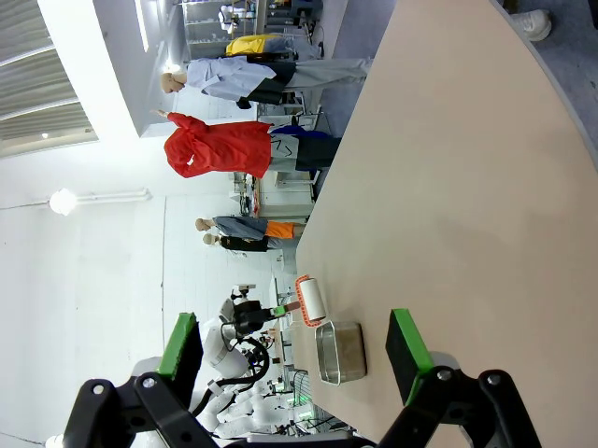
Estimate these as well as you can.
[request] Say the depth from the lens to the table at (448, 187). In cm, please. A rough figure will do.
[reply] about 33 cm
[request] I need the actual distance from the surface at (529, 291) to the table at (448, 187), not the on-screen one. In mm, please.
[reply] about 148 mm
